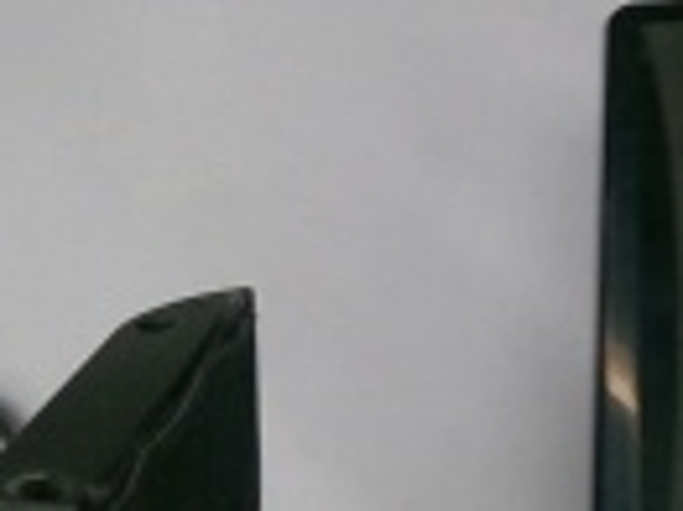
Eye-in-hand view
the depth at point x=106, y=200?
(a) 60 millimetres
(b) 30 millimetres
(c) 119 millimetres
(d) 239 millimetres
(d) 239 millimetres
distance from camera to point x=101, y=132?
(a) 249 millimetres
(b) 537 millimetres
(a) 249 millimetres
what is distance of point x=91, y=273 to the camera
(a) 109 millimetres
(b) 229 millimetres
(b) 229 millimetres
